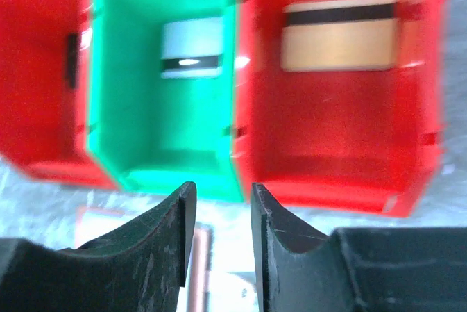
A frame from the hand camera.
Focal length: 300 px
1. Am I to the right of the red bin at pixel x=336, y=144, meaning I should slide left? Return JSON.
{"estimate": false}
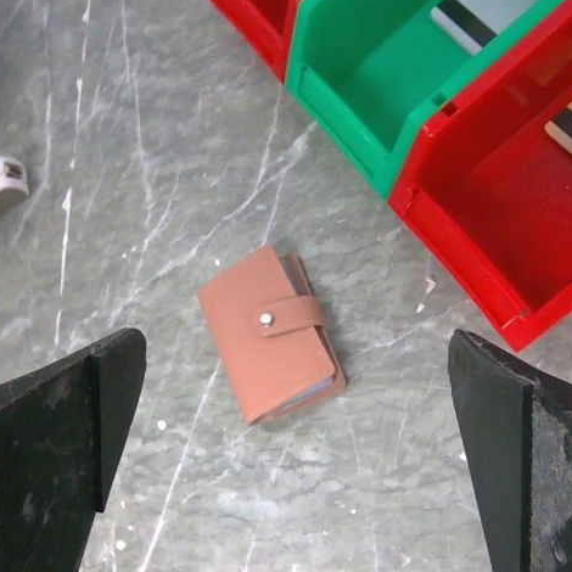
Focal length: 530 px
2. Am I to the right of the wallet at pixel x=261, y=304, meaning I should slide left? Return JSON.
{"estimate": true}
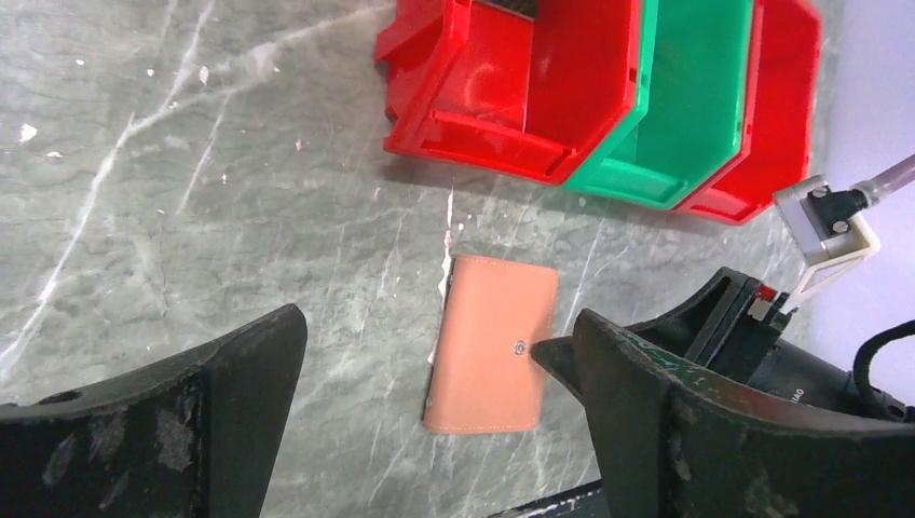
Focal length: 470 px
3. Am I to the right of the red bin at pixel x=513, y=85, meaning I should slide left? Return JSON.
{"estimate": false}
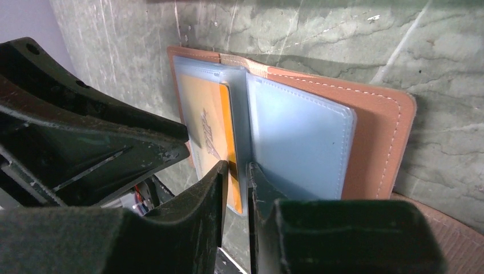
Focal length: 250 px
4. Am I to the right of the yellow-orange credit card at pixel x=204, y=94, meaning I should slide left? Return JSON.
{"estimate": true}
